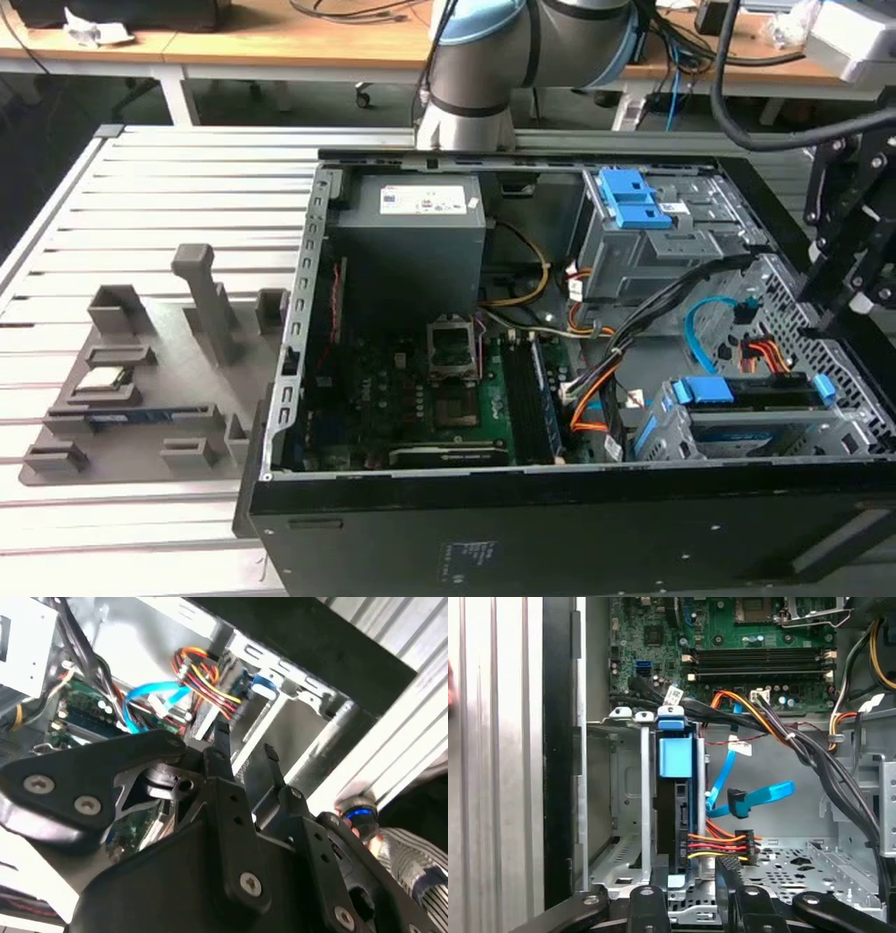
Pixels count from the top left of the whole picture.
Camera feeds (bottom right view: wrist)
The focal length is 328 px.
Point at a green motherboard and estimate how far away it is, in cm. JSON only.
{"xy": [758, 617], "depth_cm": 35.5}
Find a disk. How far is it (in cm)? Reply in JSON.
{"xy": [676, 790], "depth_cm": 22.4}
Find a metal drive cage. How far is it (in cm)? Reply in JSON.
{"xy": [646, 798], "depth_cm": 22.3}
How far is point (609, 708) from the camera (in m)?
0.358
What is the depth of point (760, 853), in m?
0.343
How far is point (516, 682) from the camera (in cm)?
39.5
